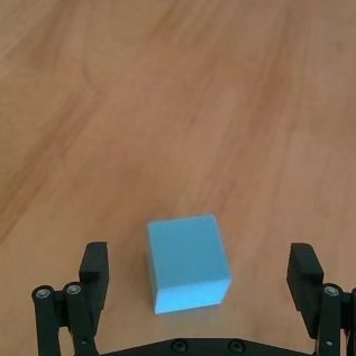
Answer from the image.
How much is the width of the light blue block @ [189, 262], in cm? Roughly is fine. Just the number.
3

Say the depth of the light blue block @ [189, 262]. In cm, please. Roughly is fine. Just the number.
18

